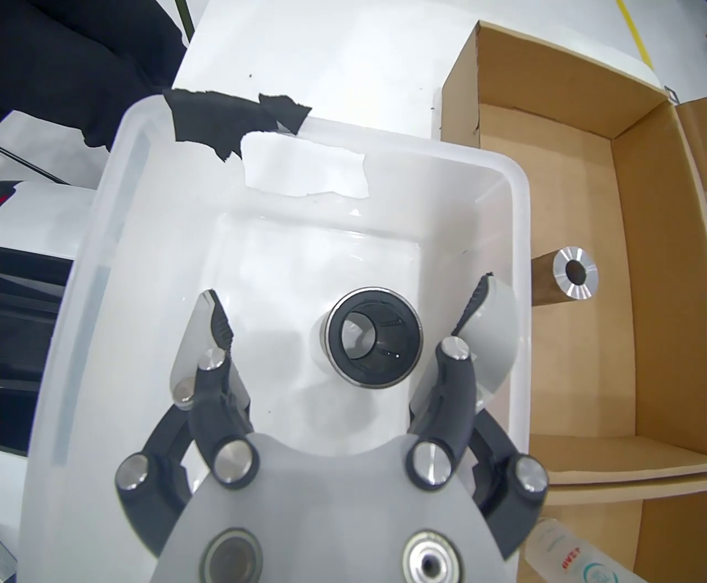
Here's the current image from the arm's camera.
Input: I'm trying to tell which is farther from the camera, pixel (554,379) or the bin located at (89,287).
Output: pixel (554,379)
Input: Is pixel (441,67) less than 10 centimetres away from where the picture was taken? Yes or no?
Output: no
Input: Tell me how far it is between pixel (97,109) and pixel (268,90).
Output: approximately 30.8 centimetres
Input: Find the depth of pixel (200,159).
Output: approximately 14.9 centimetres
